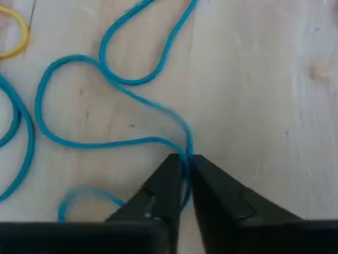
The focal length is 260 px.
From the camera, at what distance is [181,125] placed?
11.3 cm

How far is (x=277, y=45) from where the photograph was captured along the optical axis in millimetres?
114

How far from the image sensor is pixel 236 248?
0.063 meters

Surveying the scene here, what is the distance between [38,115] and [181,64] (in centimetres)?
6.8

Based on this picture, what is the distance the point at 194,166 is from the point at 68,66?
0.242 ft

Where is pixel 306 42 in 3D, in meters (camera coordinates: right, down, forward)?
(0.060, -0.036, 0.113)

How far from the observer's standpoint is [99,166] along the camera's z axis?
11.4 cm

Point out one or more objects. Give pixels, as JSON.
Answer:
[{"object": "blue rubber band", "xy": [112, 77]}]

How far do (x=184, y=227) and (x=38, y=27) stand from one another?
4.46 inches

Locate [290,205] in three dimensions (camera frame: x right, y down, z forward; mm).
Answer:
(49, 32, 106)

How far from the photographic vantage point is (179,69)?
116 millimetres

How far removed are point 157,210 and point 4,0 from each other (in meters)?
0.131

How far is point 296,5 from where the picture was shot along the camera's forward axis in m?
0.115

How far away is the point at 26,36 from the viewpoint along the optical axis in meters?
0.123

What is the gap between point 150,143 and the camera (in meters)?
0.113
